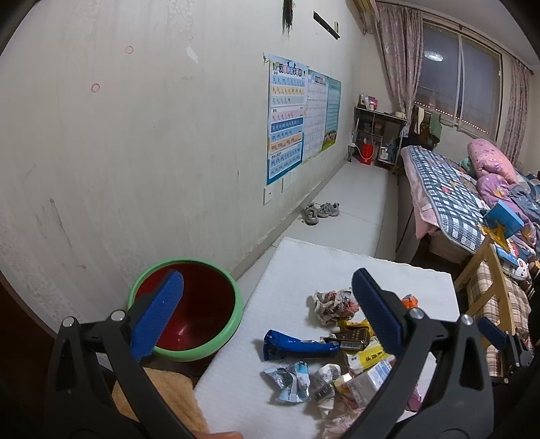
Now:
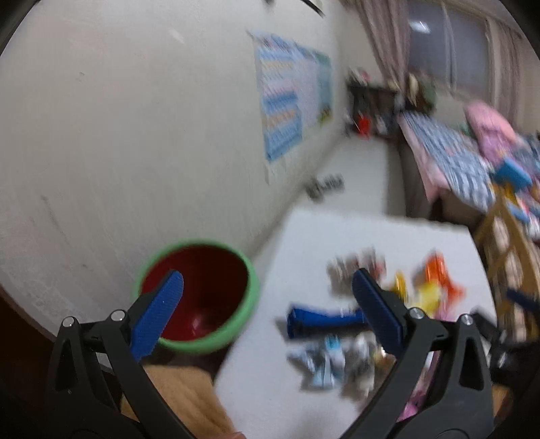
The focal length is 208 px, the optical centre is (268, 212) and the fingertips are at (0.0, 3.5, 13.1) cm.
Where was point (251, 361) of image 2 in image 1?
[229, 374]
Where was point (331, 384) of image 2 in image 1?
[296, 402]
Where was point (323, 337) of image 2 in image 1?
[294, 362]
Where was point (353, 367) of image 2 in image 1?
[317, 390]
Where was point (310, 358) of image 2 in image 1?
[280, 378]
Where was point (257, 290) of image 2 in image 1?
[241, 312]
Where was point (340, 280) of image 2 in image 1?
[316, 310]
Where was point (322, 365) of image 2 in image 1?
[290, 385]
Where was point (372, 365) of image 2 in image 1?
[333, 390]
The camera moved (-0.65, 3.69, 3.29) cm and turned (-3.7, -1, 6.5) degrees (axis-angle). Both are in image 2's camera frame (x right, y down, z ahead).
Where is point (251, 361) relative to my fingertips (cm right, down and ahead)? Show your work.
In image 1: (229, 374)
Lens distortion: too large to triangulate
Estimated depth ≈ 24.9 cm
Right of the camera ≈ -2.5 cm
Down from the camera ≈ 22.1 cm
From the fingertips = (right, down, depth) - fingertips = (-2.5, 22.1, 24.9) - (0.0, 3.5, 13.1) = (-2.5, 18.6, 11.8) cm
Is that point where the fingertips would close? no
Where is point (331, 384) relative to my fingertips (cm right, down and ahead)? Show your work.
In image 1: (296, 402)
Lens distortion: too large to triangulate
Estimated depth ≈ 20.2 cm
Right of the camera ≈ 8.7 cm
Down from the camera ≈ 23.7 cm
From the fingertips = (right, down, depth) - fingertips = (8.7, 23.7, 20.2) - (0.0, 3.5, 13.1) = (8.7, 20.2, 7.1) cm
Is that point where the fingertips would close? no
